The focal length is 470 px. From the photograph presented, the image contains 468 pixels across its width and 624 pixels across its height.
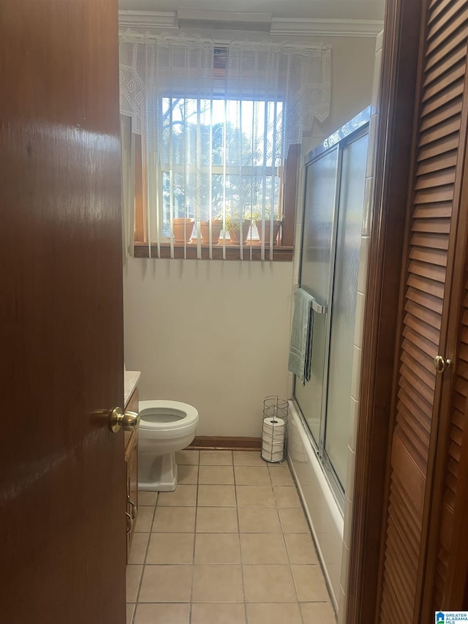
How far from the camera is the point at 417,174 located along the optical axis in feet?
3.87

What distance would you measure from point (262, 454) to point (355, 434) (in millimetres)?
1628

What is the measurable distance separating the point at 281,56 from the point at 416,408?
7.26ft

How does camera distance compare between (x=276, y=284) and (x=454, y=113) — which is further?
(x=276, y=284)

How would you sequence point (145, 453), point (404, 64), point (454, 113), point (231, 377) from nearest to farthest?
point (454, 113) → point (404, 64) → point (145, 453) → point (231, 377)

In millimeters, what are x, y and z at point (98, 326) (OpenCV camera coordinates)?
(-275, 30, 957)

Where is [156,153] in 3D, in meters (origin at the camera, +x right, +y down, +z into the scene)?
(-0.44, -0.89, 2.65)

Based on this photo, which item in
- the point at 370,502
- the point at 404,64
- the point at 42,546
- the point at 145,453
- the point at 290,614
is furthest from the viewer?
the point at 145,453

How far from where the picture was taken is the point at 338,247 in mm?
2105

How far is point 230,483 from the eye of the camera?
2.68 m

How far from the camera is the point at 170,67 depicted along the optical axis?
258 cm

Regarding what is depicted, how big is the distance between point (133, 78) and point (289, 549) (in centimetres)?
251

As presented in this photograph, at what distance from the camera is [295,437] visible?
269cm

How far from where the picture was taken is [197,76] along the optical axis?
8.54ft

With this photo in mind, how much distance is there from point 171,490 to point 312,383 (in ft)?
3.16

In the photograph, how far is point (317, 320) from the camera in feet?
8.00

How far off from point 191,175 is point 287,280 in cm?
85

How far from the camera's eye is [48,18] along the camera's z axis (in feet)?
2.32

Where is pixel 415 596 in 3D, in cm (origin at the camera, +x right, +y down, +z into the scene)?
(43, 67, 111)

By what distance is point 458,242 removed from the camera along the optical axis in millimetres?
936

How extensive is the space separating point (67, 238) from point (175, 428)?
1.80 meters

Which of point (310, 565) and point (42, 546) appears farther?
point (310, 565)

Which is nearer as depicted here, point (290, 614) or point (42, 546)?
point (42, 546)
